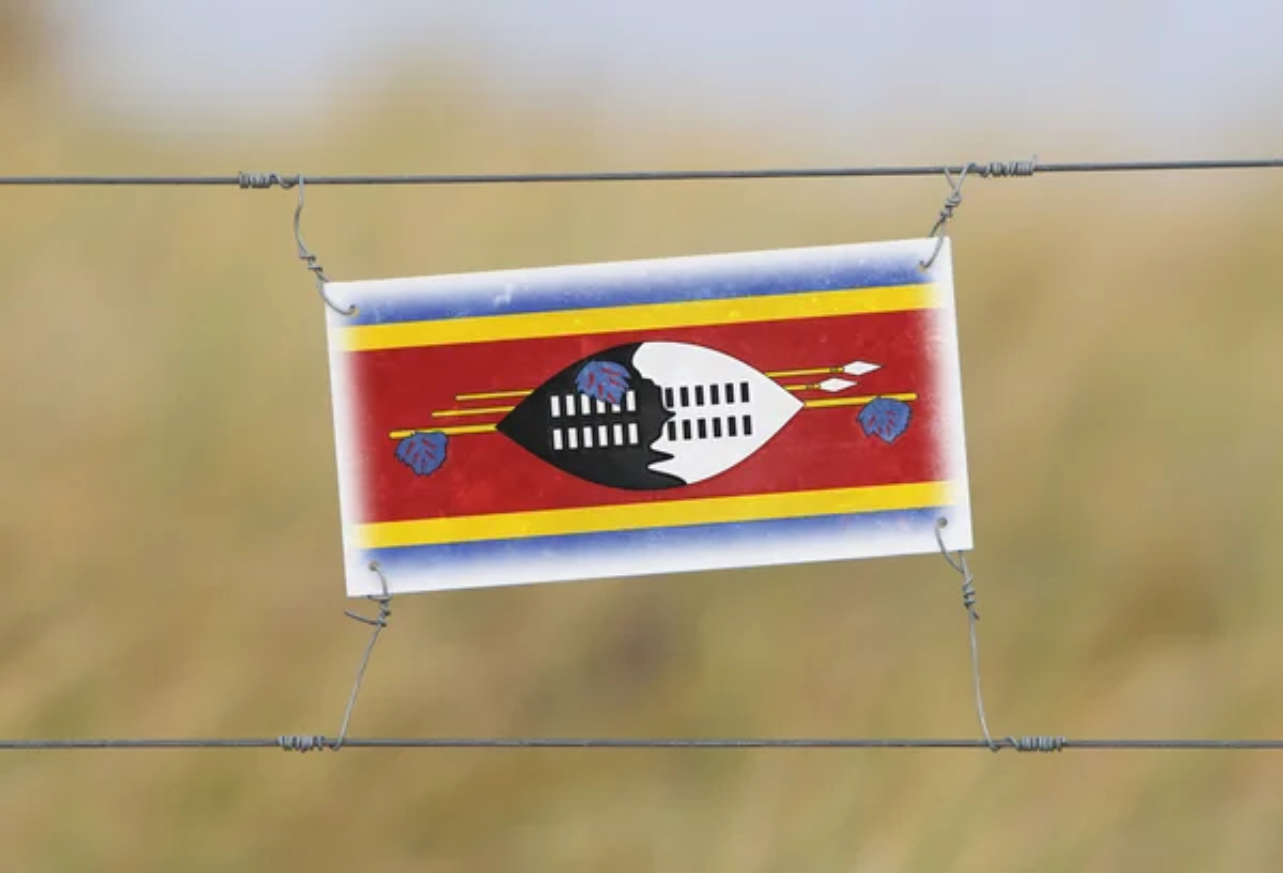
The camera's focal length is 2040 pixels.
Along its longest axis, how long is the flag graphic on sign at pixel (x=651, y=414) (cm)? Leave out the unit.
20.0

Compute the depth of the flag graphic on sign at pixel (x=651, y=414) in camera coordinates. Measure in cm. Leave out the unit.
65.5

